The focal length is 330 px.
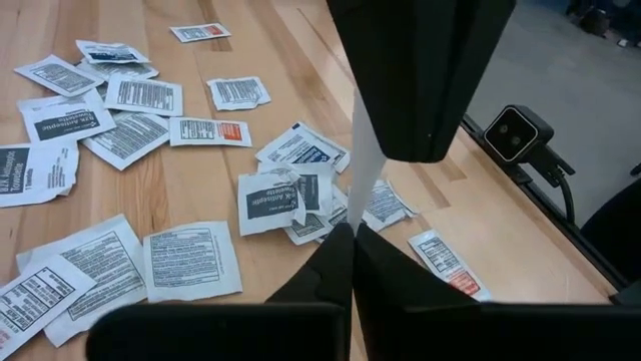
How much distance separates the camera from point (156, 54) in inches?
12.84

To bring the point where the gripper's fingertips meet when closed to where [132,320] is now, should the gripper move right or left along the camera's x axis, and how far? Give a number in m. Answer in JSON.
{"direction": "left", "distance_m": 0.031}

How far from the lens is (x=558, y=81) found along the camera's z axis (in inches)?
112.84

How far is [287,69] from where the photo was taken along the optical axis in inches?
14.48

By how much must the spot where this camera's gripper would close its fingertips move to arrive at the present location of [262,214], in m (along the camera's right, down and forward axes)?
(-0.050, 0.001, 0.106)

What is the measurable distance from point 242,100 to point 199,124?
56mm

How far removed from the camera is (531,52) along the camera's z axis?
10.622 ft

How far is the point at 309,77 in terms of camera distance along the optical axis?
368 millimetres

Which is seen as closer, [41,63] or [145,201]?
[145,201]

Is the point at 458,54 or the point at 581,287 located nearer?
the point at 458,54

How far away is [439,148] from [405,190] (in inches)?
8.36

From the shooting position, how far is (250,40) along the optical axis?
0.394 meters

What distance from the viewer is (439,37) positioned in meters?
0.062

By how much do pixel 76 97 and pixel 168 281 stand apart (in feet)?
0.591

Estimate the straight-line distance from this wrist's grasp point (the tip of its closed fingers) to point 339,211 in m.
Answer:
0.129

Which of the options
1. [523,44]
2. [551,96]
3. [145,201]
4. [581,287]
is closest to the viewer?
[145,201]

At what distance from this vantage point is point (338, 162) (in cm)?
28.1

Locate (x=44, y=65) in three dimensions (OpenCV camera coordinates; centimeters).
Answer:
(-23.6, -10.0, 27.2)

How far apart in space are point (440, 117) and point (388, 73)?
0.049ft

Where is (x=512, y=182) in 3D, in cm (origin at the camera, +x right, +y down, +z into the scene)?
(19.5, -0.2, 33.0)

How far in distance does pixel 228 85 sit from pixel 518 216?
30.0cm

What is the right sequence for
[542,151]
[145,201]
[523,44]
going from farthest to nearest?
[523,44] > [542,151] > [145,201]

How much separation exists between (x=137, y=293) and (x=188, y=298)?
2.6cm

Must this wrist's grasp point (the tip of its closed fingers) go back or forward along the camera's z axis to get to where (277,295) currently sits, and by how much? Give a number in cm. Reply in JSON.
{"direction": "back", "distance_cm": 4.8}

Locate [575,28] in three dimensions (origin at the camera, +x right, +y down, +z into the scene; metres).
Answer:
(3.299, -2.019, 4.187)

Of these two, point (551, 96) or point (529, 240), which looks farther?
point (551, 96)

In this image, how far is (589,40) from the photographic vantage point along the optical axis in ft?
12.910
